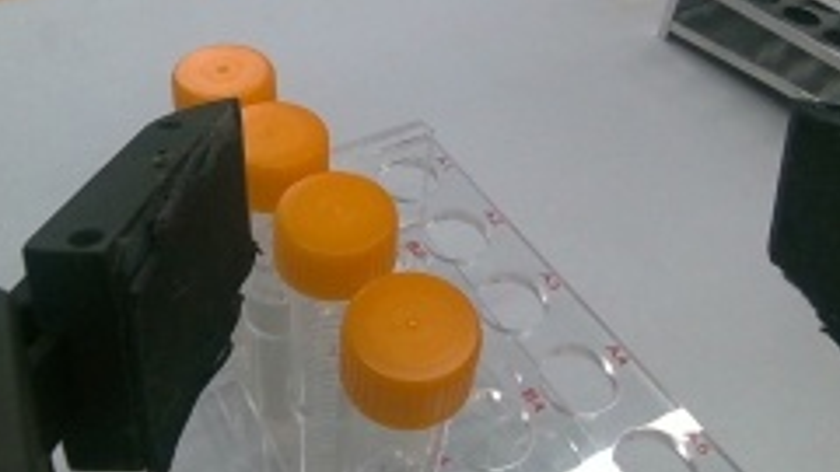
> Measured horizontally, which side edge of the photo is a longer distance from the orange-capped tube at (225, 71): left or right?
Right
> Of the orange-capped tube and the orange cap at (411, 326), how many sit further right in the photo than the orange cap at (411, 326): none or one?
None
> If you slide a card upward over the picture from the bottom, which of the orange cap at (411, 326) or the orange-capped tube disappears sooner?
The orange cap
